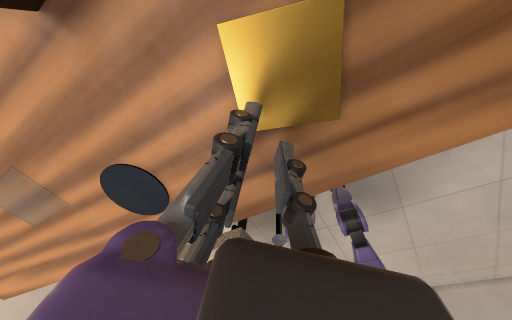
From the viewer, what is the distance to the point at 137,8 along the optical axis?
0.139 metres

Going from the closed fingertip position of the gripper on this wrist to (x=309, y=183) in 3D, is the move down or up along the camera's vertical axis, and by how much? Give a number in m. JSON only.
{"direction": "down", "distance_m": 0.028}

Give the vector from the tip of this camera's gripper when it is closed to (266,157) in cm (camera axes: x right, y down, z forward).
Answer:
(0.5, -0.1, 4.7)

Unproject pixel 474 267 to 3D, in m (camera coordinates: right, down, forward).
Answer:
(1.777, 0.874, 1.516)

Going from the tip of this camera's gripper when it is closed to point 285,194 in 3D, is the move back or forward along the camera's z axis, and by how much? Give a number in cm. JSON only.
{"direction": "back", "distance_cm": 4.2}

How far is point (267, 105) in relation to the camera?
16.7cm

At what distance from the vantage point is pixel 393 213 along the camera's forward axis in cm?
127.1

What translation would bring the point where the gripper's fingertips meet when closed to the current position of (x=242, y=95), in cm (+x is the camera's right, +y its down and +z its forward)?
(-1.8, -5.6, 1.0)

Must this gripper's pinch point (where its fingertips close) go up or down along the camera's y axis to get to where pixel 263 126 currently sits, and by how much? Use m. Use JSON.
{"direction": "up", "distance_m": 0.031}

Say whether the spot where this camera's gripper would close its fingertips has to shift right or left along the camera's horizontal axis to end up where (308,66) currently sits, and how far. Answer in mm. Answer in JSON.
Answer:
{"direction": "right", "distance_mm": 35}

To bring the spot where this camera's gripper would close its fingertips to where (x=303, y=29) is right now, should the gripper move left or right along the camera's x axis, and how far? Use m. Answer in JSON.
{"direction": "right", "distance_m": 0.028}

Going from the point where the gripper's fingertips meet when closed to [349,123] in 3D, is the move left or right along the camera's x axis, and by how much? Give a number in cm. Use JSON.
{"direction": "right", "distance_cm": 8.0}

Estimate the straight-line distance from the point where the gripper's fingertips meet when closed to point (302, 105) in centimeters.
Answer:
5.9

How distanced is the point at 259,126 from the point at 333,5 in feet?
0.335

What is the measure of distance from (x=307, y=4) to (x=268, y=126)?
9.3 centimetres

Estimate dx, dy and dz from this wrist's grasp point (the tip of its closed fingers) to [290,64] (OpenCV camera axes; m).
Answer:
(0.021, -0.074, -0.007)

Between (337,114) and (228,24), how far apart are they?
0.114m

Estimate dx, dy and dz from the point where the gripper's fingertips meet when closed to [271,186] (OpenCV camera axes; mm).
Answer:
(12, 33, 69)

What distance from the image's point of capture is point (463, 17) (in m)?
0.125

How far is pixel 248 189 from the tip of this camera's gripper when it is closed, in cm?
8.6
